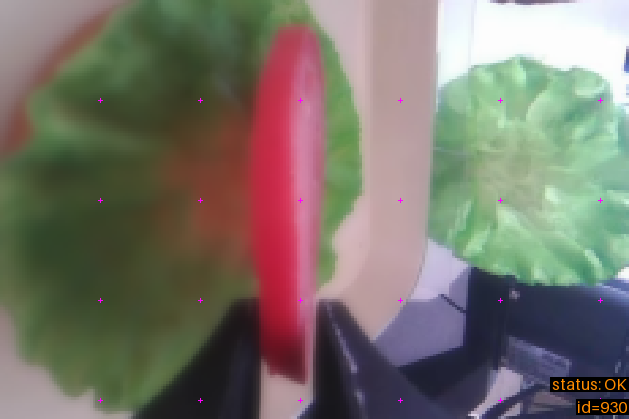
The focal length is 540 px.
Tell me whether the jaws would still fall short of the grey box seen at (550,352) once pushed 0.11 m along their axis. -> yep
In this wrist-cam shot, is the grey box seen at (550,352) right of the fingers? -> yep
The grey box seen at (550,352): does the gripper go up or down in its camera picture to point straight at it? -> down
